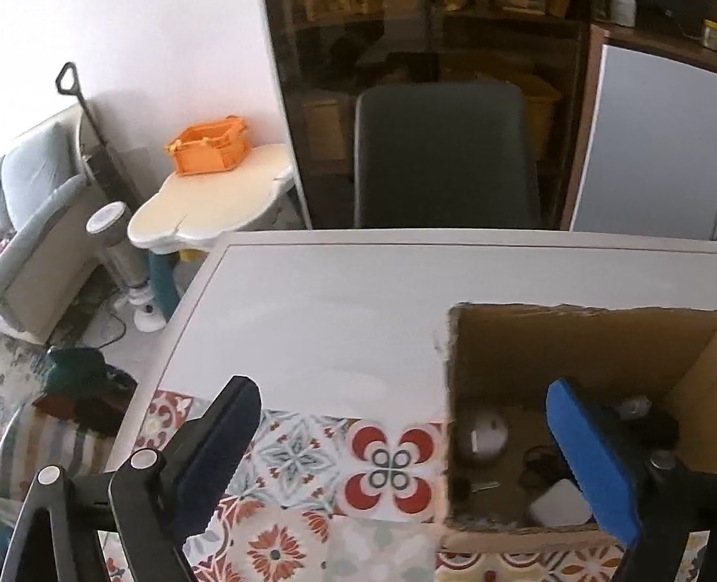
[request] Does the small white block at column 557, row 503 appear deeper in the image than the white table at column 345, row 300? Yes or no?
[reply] no
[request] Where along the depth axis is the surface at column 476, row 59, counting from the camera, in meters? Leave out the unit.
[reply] 0.871
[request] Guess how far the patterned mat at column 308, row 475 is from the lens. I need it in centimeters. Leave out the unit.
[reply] 33.3
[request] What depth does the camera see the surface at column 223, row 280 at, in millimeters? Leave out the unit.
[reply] 543
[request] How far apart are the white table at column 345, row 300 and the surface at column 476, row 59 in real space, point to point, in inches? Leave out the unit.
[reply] 32.1
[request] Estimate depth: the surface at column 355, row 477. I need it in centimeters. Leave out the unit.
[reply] 32.6
